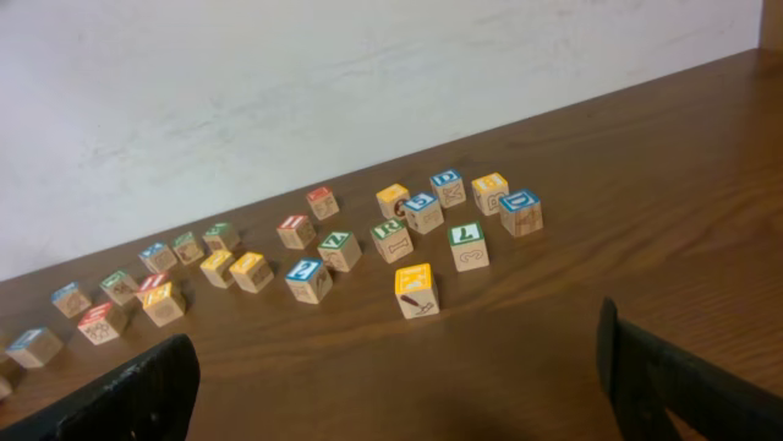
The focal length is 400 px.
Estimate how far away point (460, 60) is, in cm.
56.1
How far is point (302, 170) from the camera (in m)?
0.62
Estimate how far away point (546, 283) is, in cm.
32.3
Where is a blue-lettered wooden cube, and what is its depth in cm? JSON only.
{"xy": [520, 203], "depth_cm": 37.1}
